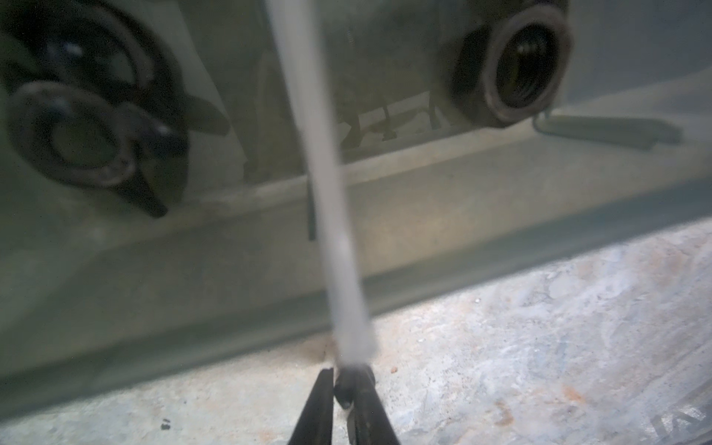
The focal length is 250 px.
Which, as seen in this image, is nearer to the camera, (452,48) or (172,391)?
(452,48)

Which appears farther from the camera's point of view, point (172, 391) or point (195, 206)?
point (172, 391)

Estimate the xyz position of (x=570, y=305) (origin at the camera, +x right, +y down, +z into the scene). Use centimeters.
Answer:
(10.2, 2.9, 11.1)

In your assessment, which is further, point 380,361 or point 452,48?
point 380,361

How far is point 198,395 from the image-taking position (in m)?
0.099

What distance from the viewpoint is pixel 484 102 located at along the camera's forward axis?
0.191 ft

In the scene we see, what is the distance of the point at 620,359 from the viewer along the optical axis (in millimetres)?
138

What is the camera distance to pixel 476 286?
0.097m

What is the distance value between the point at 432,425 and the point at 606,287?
106 millimetres

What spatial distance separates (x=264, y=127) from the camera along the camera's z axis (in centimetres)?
6.1

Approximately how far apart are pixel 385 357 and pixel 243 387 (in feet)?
0.196

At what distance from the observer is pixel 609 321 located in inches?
4.76

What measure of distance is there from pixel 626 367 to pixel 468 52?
194 mm

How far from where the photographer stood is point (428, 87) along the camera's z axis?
0.062 m

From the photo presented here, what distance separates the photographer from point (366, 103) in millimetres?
62

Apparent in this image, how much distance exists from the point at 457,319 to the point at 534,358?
0.193 ft

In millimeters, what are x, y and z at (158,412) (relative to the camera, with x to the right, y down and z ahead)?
(-75, 67, 101)
